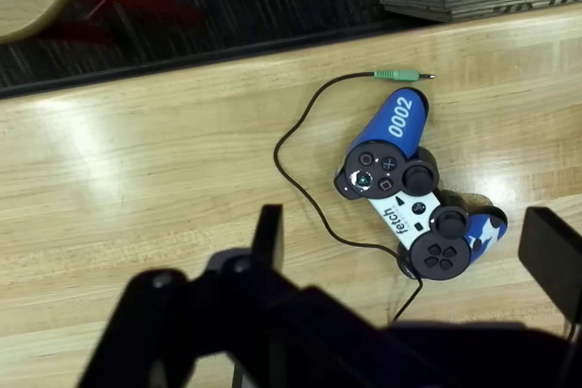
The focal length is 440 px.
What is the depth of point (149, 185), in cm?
37.0
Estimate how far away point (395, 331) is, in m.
0.09
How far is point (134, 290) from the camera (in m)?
0.10
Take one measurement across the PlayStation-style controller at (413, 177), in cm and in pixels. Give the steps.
Physical span ≈ 14.0 cm
Edge pixels: (365, 127), (485, 251)
Span in pixels = sqrt((485 - 365)^2 + (251 - 127)^2) = 173 px
